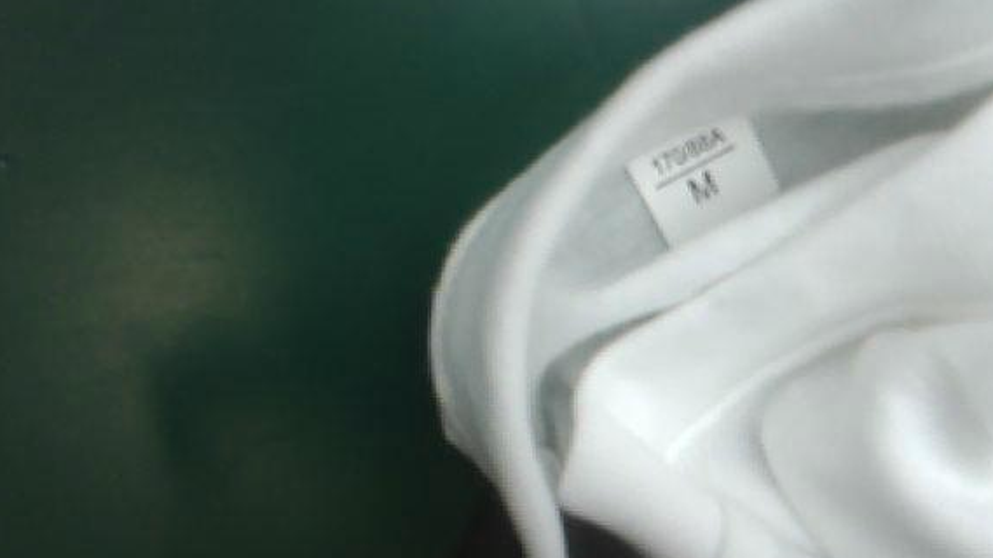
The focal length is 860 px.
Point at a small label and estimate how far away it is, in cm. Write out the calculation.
Location: (709, 175)
Edge pixels: (648, 206), (761, 148)
Size in pixels = √((761 − 648)² + (206 − 148)²) = 127 px
Actual size ≈ 1.5 cm
Distance from the camera = focal length × actual size / size in pixels = 860 × 1.5 / 127 = 10.2 cm
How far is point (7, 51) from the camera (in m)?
0.096
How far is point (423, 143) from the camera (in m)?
0.099
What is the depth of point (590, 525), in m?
0.105
